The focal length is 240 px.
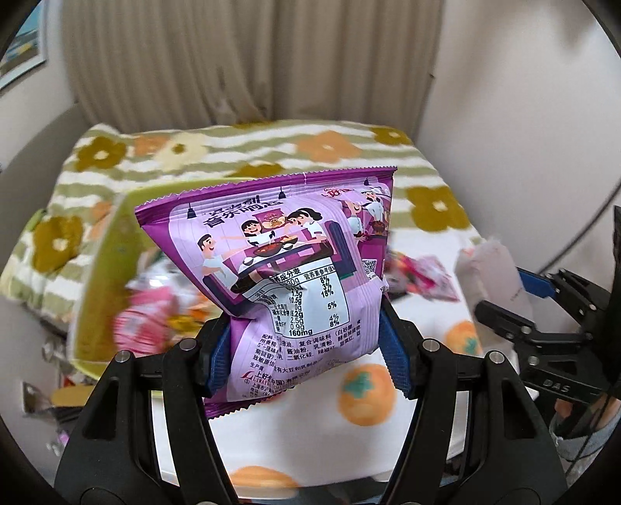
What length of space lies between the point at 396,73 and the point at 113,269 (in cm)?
146.5

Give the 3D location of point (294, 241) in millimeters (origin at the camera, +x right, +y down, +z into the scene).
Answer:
(-6, 1, 85)

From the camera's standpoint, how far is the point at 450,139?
0.975 meters

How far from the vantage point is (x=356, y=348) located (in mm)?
94

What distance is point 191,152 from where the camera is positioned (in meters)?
0.911

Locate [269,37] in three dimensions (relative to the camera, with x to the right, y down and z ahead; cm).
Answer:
(-19.7, -96.9, 83.4)

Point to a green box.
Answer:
(96,272)

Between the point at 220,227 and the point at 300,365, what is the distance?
0.059 metres

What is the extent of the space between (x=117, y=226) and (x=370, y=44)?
4.386 feet

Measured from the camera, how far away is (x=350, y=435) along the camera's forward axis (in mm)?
231

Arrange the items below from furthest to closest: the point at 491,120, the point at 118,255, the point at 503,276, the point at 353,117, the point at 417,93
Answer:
1. the point at 353,117
2. the point at 417,93
3. the point at 491,120
4. the point at 118,255
5. the point at 503,276

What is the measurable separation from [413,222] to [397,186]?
18.7cm

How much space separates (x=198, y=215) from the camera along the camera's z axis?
78mm

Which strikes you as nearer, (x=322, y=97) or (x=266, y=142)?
(x=266, y=142)

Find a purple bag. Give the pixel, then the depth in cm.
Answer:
(287, 272), 8.1 cm

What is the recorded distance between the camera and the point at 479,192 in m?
0.836

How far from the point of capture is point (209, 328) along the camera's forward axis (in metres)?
0.081

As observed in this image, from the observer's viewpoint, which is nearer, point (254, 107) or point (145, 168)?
point (145, 168)

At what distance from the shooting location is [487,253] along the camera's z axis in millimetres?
173
